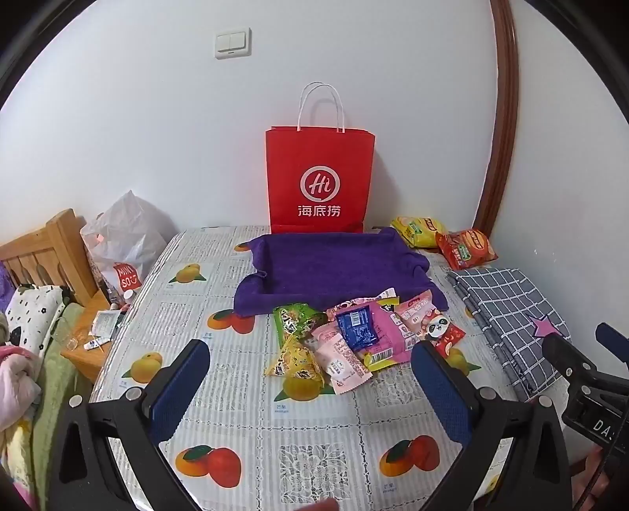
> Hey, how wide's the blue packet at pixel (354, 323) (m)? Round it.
0.05
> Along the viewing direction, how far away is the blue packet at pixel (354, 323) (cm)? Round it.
34
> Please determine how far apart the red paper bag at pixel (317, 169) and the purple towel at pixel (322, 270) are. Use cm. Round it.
21
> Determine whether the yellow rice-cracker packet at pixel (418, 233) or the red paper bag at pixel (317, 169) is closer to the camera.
red paper bag
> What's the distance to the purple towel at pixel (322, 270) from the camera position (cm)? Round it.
50
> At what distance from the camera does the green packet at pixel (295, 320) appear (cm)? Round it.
35
